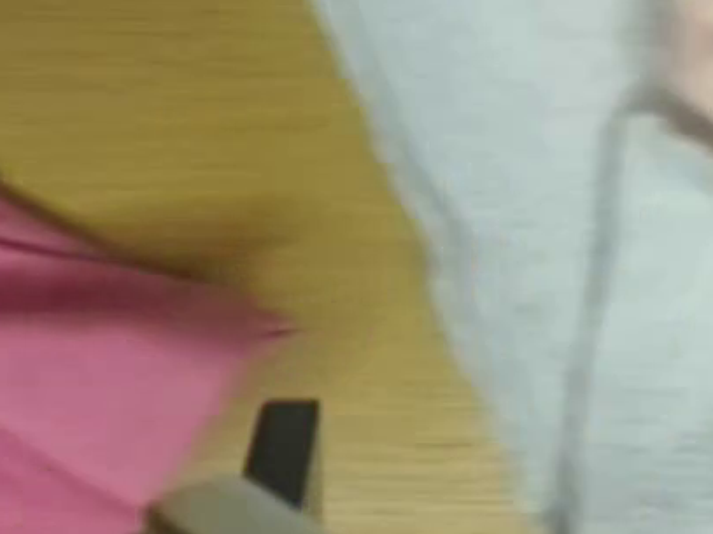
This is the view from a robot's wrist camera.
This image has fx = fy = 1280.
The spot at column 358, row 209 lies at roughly 31cm from the camera.
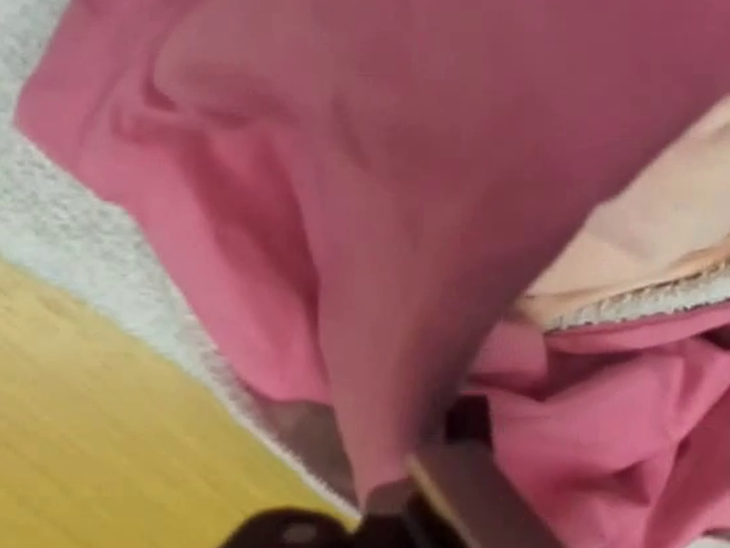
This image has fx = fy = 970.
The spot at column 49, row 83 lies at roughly 26cm from the camera.
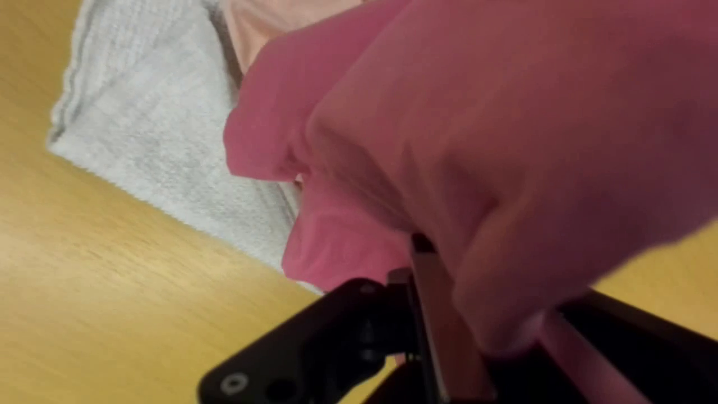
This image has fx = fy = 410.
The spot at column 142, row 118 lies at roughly 25cm from the camera.
